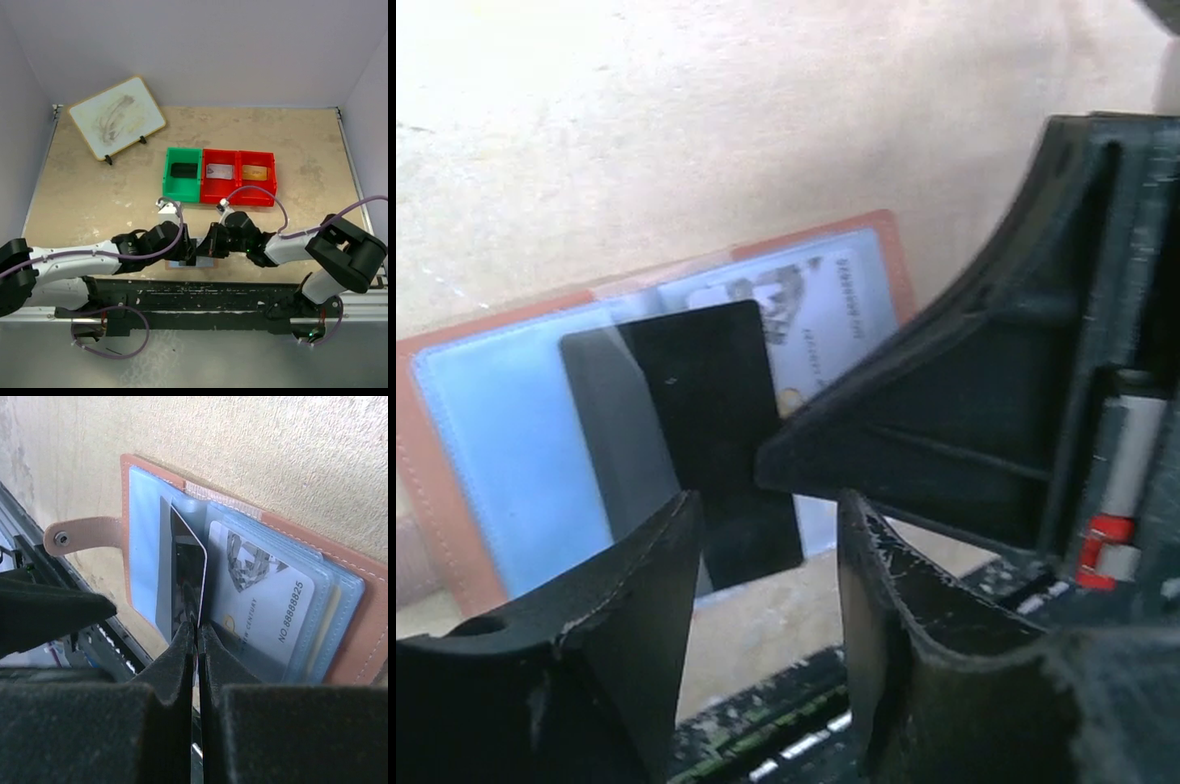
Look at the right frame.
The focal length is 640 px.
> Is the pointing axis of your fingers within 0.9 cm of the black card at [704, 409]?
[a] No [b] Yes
[a] No
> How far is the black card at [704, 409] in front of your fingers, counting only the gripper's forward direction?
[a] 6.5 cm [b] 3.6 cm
[b] 3.6 cm
